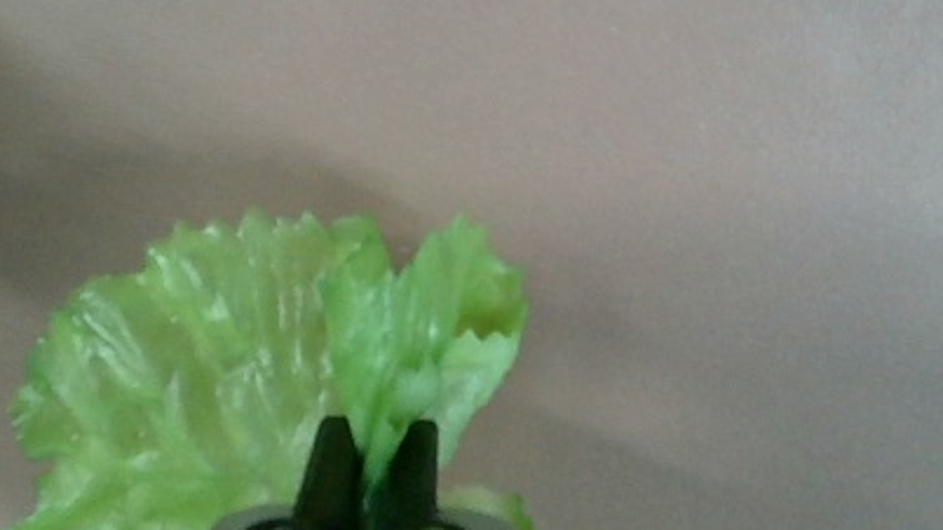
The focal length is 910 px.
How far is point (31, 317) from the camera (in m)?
0.209
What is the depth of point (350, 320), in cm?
16.2
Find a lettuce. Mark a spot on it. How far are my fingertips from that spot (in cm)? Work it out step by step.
Where the fingertips would meet: pixel (382, 477), depth ≈ 16.4 cm
Lettuce: pixel (188, 376), depth ≈ 16.6 cm
Ahead = object depth − fingertip depth = 16.6 − 16.4 = 0.2 cm
Right of the fingertips ≈ -3.6 cm
Down from the fingertips ≈ -1.8 cm
Straight-line distance = √(ahead² + right² + down²) = √(0.2² + (-3.6)² + (-1.8)²) = 4.0 cm
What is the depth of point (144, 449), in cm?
16.2
